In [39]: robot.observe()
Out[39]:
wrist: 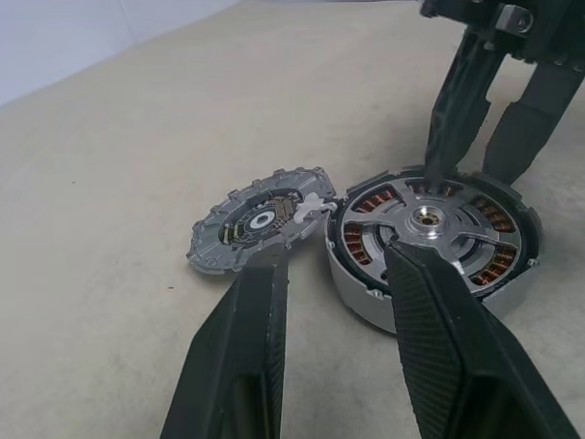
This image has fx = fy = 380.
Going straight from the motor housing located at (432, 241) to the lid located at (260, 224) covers 9 centimeters.
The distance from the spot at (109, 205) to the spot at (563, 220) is 30 centimeters.
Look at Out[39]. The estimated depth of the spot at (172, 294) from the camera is 21 centimeters.
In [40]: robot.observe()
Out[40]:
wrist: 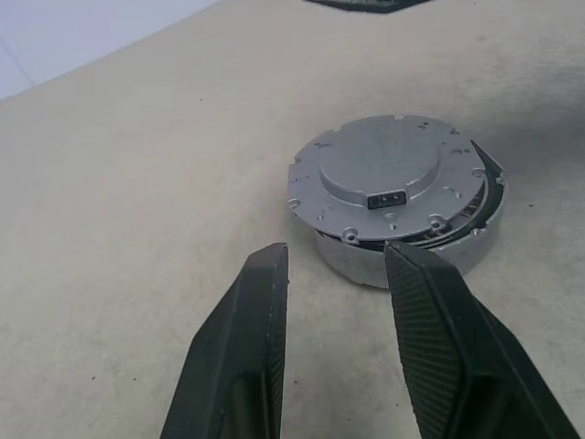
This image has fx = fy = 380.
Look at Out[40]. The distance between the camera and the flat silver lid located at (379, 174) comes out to 16 centimeters.
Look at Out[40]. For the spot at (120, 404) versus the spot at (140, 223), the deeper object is the spot at (140, 223).
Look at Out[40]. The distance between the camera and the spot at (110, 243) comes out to 23 centimeters.
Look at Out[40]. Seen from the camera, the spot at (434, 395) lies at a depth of 7 centimeters.
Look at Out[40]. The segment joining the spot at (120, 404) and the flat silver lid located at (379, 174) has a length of 14 centimeters.
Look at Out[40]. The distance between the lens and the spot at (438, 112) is 25 centimeters.
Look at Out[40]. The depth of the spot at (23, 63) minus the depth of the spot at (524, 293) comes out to 36 centimeters.
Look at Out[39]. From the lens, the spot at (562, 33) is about 13 centimeters away.
